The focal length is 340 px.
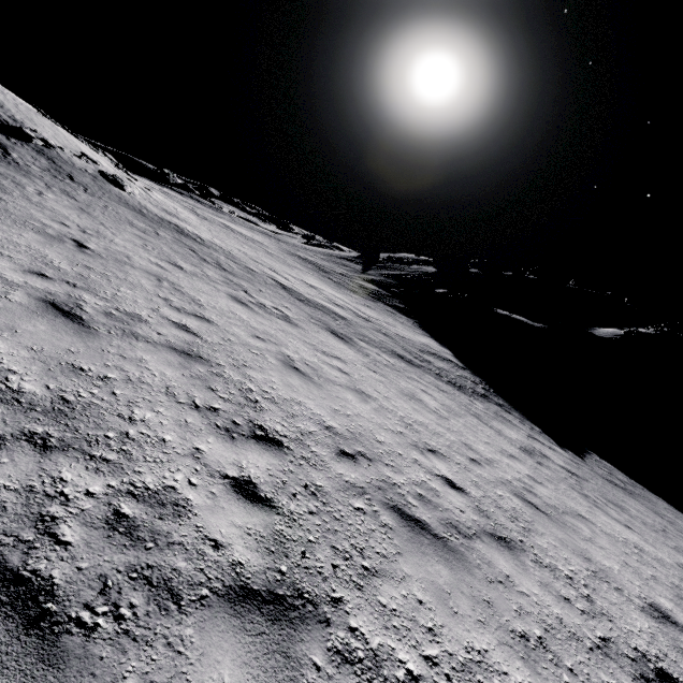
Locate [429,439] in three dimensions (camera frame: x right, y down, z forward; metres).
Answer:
(2.01, 2.25, 7.87)

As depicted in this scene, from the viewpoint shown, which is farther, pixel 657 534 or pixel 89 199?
pixel 89 199

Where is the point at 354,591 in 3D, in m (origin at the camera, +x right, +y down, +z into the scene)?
(0.13, 2.34, 3.22)

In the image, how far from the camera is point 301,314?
45.2 ft

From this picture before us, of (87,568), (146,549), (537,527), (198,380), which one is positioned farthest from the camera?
(537,527)

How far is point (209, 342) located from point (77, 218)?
22.8 ft

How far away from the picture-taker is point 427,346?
75.0ft

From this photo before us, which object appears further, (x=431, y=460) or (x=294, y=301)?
(x=294, y=301)

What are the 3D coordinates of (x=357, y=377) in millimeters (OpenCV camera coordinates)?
(436, 999, 9531)

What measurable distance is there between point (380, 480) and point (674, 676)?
4423 mm

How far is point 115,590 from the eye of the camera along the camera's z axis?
2.30m

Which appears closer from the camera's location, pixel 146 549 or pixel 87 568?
pixel 87 568

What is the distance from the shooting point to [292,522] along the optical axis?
3605mm

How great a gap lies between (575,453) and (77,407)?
679 inches

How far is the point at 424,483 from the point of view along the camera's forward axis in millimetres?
5835

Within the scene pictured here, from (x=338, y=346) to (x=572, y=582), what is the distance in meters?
8.33

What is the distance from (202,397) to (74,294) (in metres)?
3.07

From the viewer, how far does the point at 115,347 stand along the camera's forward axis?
4915 millimetres

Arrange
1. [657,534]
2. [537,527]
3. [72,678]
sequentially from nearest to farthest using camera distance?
[72,678], [537,527], [657,534]

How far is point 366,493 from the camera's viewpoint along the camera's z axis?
474 centimetres

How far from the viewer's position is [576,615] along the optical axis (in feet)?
15.0

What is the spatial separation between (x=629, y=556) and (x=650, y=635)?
2.90 m

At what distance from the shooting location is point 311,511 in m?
3.89
